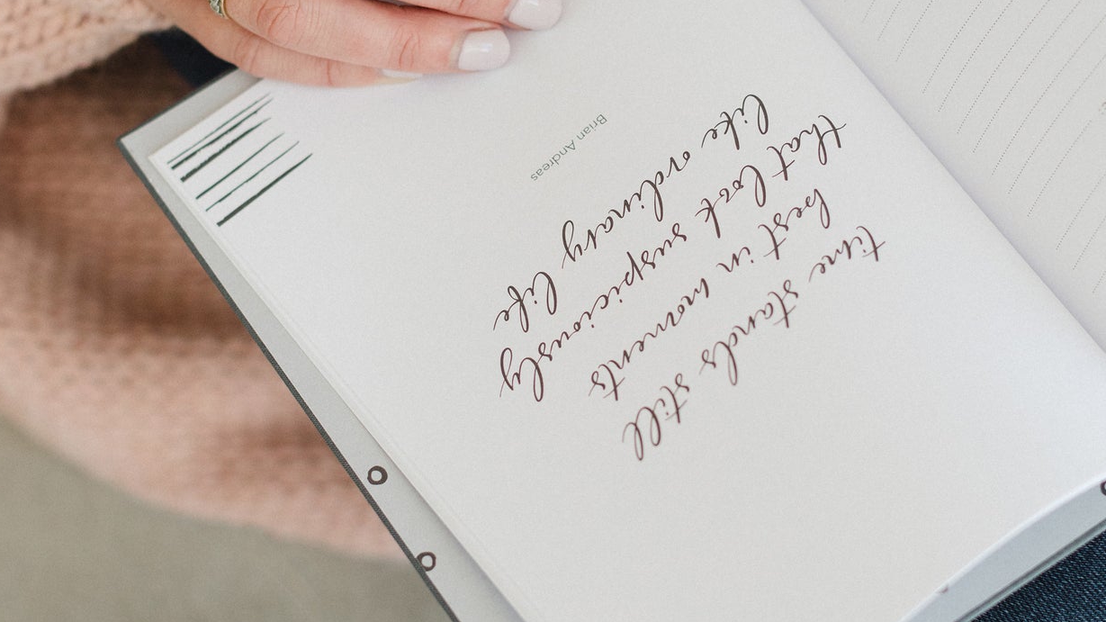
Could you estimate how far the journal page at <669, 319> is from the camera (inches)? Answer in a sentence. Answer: In camera coordinates, the journal page at <669, 319> has a depth of 15.6 in.
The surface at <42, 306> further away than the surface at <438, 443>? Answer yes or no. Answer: yes
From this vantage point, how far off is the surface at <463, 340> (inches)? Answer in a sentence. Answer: The range from the camera to the surface at <463, 340> is 16.0 in.
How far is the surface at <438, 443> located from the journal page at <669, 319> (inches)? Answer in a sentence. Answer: The direct distance between the surface at <438, 443> and the journal page at <669, 319> works out to 2.5 in.
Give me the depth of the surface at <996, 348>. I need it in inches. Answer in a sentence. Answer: The z-distance from the camera to the surface at <996, 348> is 15.2 in.
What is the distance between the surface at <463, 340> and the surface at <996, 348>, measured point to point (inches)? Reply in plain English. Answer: Straight-line distance, the surface at <463, 340> to the surface at <996, 348>: 4.9 in.
